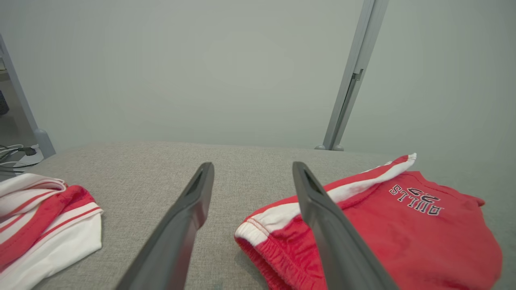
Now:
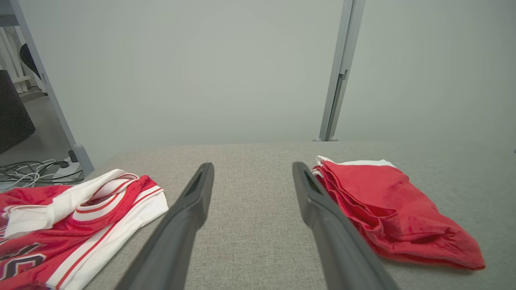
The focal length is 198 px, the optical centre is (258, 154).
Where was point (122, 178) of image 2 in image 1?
[39, 187]
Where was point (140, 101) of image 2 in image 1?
[115, 84]
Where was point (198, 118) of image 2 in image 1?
[185, 111]
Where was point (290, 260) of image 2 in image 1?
out of view
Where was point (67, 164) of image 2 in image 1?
[33, 151]
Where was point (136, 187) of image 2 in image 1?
[54, 205]
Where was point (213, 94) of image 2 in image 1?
[203, 83]
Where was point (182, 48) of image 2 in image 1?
[170, 23]
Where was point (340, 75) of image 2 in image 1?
[354, 74]
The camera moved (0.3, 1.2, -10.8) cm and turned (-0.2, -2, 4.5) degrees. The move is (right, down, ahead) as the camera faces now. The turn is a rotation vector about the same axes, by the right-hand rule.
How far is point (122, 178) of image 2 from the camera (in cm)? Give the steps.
Match in image 1: (39, 187)
Lens distortion: too large to triangulate
Estimated depth ~ 29.9 cm
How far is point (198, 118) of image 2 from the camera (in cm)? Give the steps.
Match in image 1: (185, 111)
Lens distortion: small
Without the rotation = (185, 111) rotated by (0.2, 2, -4.5) degrees = (190, 116)
Parallax in x = 190 - 198 = -8 px, too small to triangulate
Estimated depth ~ 73.5 cm
